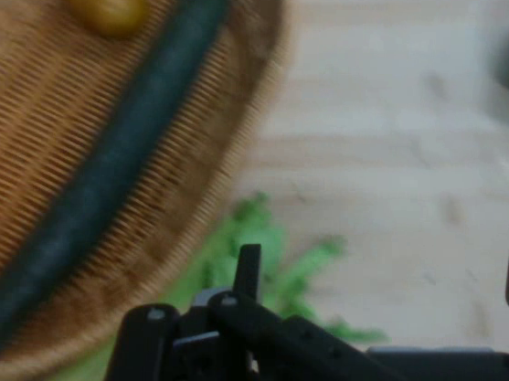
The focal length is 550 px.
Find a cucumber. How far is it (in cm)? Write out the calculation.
Pixel: (117, 163)
Opposite edges: (92, 146), (139, 176)
Span in the image = sqrt((139 - 92)^2 + (176 - 146)^2) = 56 px
Actual span ≈ 3.3 cm
Distance from the camera = focal length * actual span / span in the image = 550 * 3.3 / 56 = 32.4 cm
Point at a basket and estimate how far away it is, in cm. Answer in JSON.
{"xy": [52, 79], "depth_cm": 40.9}
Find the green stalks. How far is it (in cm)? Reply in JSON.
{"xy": [224, 260], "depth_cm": 36.1}
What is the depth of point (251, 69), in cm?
40.6
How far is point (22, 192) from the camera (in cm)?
37.3
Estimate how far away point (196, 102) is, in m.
0.398
